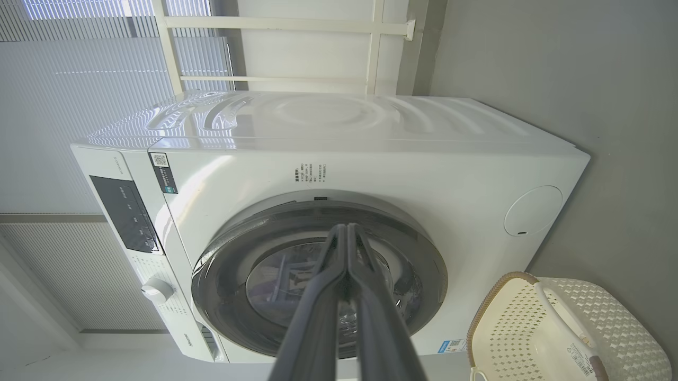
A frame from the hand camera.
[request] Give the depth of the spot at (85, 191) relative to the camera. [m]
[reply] 1.116 metres.
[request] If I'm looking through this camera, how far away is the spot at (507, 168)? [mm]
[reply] 364 millimetres.
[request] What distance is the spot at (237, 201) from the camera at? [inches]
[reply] 15.1 inches.
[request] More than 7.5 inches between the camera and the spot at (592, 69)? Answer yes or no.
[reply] Yes.
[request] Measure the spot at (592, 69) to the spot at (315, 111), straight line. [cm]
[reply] 44.8 centimetres.
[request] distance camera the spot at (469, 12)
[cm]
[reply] 71.4 centimetres.
